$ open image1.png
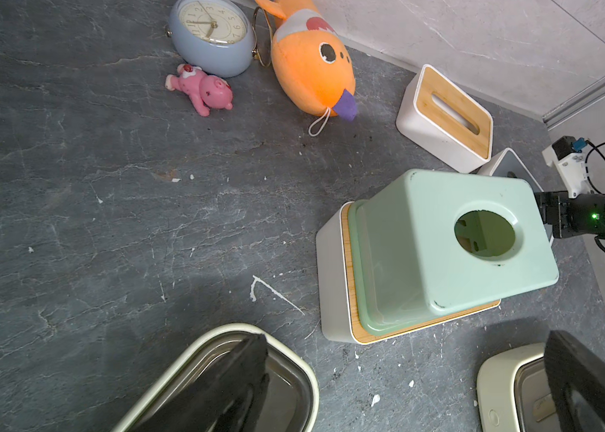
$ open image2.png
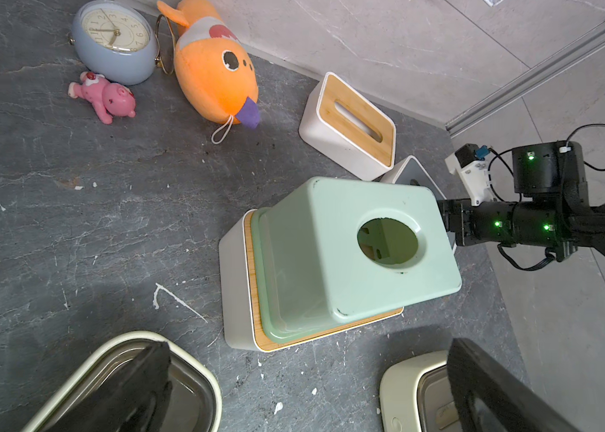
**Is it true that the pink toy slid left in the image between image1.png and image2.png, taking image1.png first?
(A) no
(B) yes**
(B)

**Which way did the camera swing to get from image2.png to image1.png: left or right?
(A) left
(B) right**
(A)

